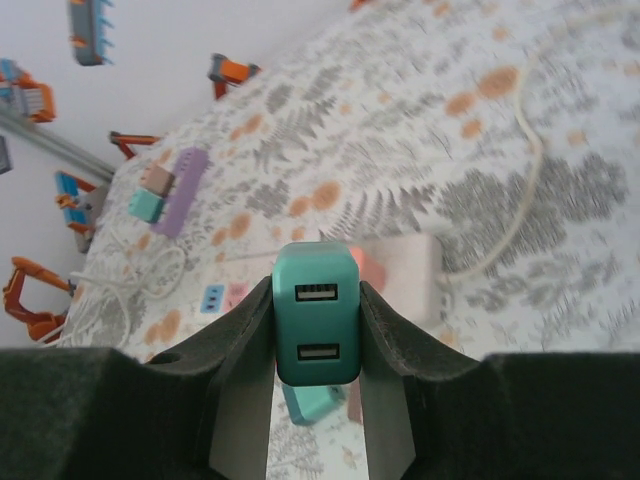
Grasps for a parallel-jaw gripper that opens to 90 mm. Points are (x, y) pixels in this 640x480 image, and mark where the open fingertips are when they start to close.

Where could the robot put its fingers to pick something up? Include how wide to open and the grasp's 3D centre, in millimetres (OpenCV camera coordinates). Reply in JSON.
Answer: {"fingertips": [[507, 164], [574, 146]], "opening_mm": 51, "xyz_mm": [183, -70, 329]}

